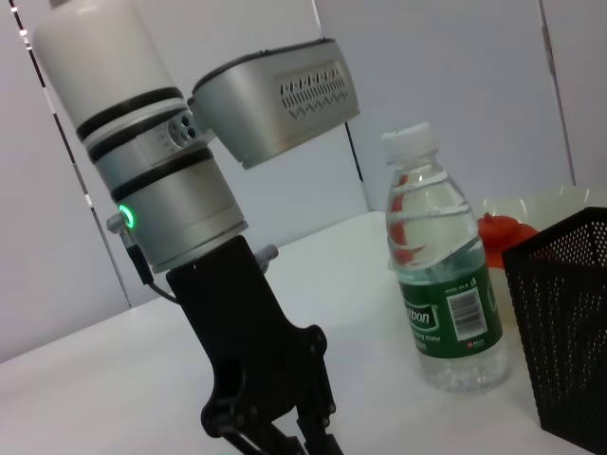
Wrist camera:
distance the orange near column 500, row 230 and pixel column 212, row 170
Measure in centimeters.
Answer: 29.1 cm
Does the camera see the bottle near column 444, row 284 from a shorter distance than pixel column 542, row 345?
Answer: no
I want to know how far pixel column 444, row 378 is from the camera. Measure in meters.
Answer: 0.391 m
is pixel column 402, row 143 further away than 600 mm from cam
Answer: no
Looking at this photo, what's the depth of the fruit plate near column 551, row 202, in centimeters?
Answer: 56.7 cm
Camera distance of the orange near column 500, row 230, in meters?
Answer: 0.483 m
